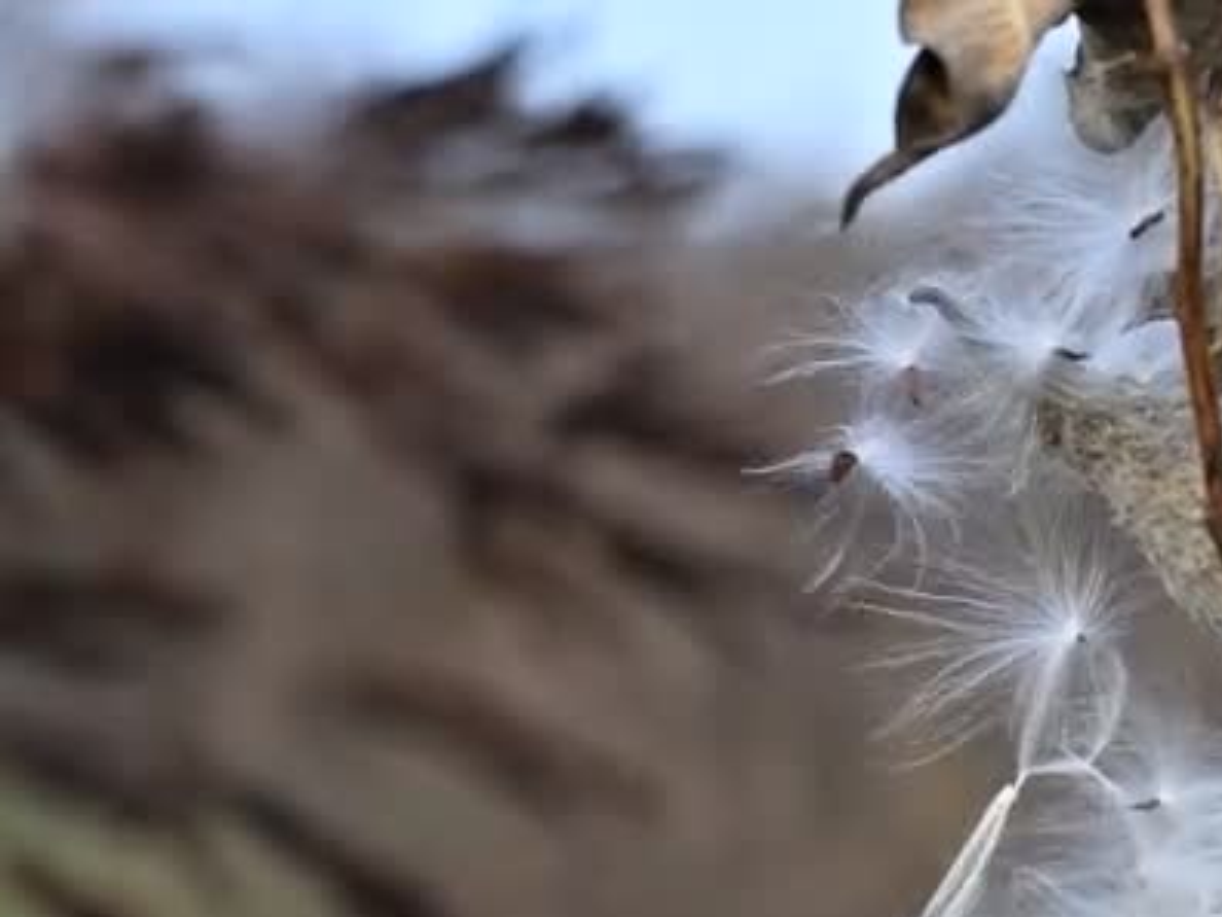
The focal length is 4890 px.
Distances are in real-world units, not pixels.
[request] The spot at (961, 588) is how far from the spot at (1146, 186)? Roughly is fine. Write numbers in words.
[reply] nine centimetres
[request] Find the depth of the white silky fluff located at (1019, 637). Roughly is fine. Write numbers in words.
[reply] seventy-nine centimetres
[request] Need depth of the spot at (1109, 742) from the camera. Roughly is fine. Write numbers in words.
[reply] seventy-nine centimetres
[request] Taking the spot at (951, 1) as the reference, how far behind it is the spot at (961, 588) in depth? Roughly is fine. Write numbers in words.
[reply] thirteen centimetres
